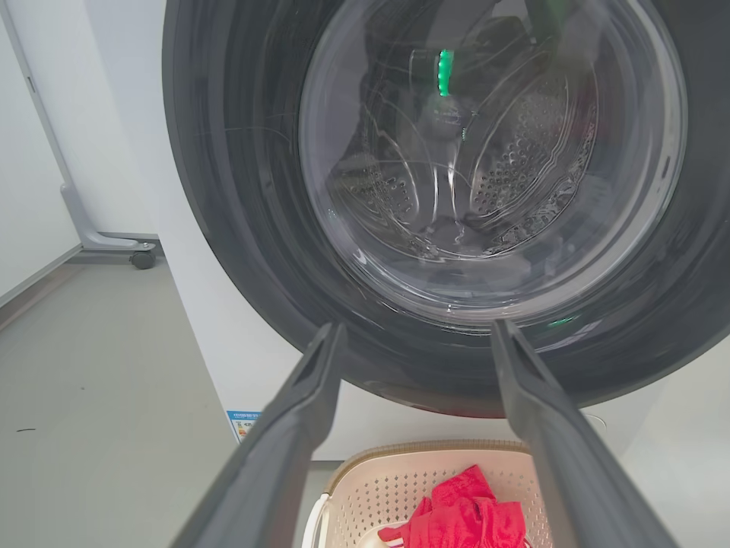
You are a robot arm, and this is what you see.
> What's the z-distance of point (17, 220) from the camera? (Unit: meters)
around 0.82 m
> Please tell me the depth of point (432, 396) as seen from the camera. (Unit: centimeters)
around 35 cm
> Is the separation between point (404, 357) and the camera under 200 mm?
no
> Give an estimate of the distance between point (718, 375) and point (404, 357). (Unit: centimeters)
around 74 cm
